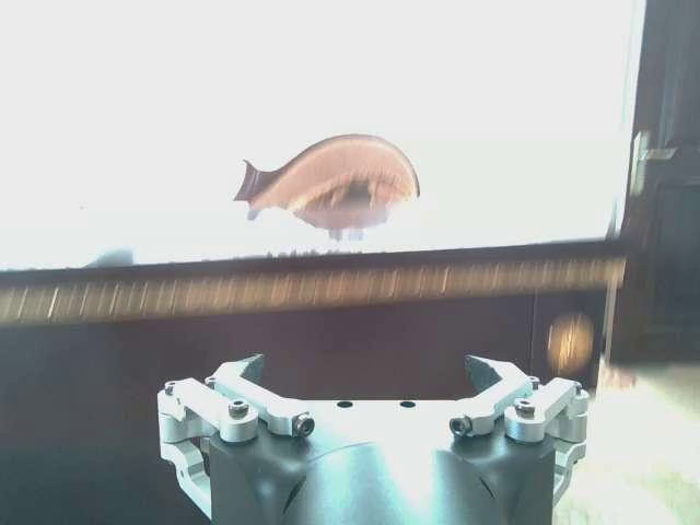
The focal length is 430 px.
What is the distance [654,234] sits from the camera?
170.5cm

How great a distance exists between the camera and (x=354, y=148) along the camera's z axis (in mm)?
1631

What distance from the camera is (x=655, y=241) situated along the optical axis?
1703 mm

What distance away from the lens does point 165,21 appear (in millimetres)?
1526
